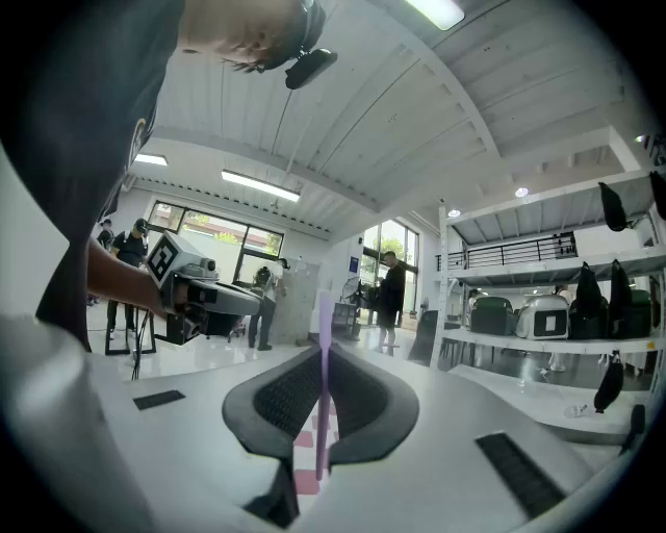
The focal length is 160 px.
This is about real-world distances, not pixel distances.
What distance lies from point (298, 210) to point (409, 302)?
14.747 feet

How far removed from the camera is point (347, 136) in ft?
4.855

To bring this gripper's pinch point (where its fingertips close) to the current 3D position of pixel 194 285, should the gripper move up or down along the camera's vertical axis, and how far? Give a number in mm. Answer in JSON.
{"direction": "up", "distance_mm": 24}

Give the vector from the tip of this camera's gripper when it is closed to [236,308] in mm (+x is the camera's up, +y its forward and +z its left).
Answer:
(-7, 90, 127)

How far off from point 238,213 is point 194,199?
116.6cm

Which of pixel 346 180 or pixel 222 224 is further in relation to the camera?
pixel 222 224

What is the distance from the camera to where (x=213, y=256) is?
10.622ft

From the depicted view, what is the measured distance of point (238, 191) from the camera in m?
2.822

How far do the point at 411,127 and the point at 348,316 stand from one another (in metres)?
4.014

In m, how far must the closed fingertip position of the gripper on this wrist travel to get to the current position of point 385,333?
2.444

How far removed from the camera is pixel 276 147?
67.74 inches

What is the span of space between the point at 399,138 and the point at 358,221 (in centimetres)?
185.1

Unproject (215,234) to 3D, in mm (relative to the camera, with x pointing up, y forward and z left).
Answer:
(743, 3277, 2823)

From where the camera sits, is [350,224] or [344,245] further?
[344,245]

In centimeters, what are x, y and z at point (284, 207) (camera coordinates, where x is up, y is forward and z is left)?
(127.3, 327.8, 105.5)

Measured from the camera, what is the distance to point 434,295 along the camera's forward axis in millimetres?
5351

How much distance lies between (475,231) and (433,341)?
1.118m

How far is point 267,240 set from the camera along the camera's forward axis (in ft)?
12.426

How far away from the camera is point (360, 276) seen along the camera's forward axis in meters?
4.457

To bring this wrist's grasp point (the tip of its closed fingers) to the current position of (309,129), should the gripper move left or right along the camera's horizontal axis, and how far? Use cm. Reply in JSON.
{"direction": "left", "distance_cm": 24.9}

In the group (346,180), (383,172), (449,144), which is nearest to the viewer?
(449,144)

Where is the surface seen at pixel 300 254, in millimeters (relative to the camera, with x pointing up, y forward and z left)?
(270, 3850, 802)

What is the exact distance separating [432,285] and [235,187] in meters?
6.709

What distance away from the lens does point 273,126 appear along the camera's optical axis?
1413 millimetres

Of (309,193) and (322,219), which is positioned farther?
(322,219)

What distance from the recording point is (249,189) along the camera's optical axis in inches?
108.54

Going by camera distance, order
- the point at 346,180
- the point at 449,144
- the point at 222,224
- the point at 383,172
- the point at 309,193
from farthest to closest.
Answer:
the point at 222,224, the point at 309,193, the point at 346,180, the point at 383,172, the point at 449,144
